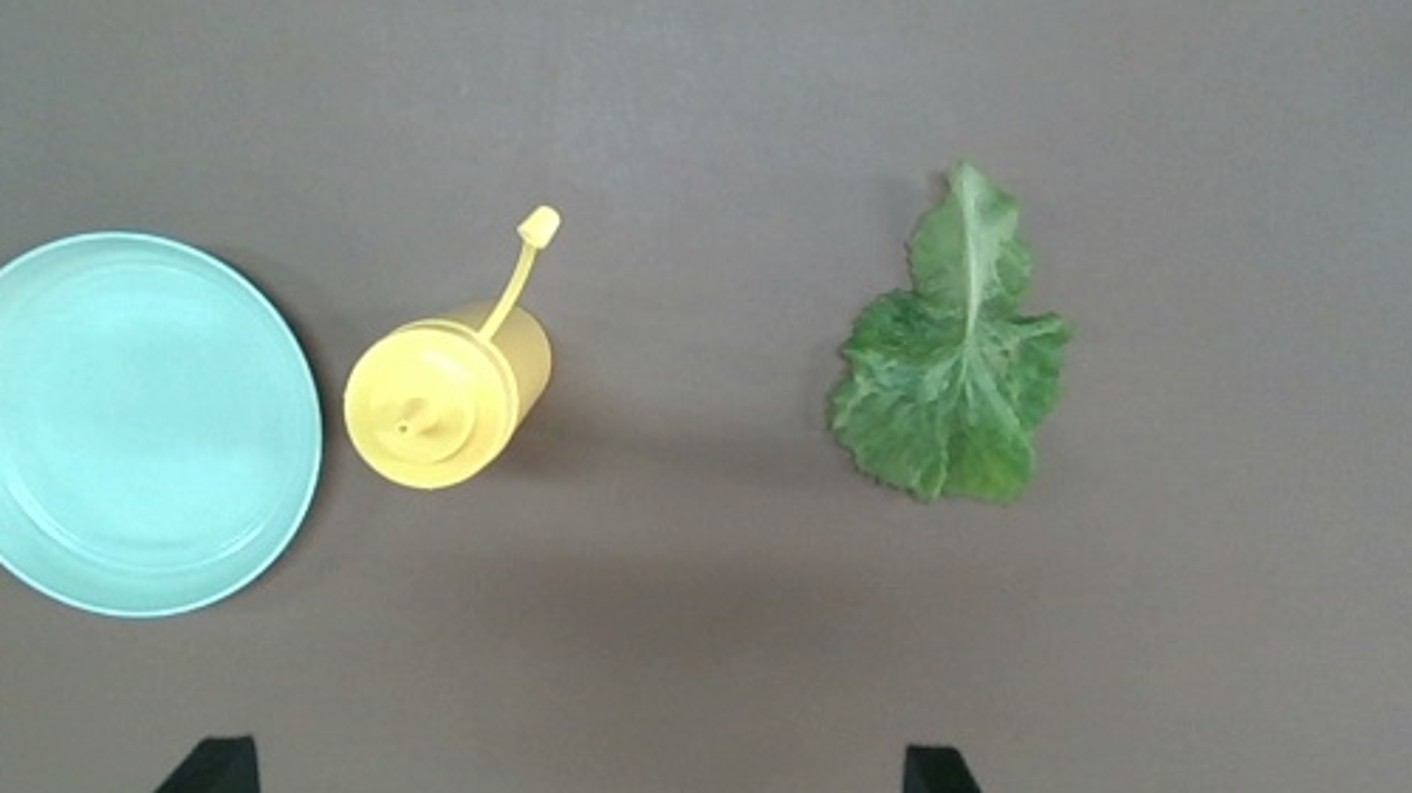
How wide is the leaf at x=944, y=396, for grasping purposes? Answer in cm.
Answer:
10.7
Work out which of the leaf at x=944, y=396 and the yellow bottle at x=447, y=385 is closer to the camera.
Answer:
yellow bottle
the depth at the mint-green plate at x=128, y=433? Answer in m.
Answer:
0.570
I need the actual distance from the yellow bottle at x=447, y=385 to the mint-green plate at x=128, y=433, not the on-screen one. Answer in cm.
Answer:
26.2
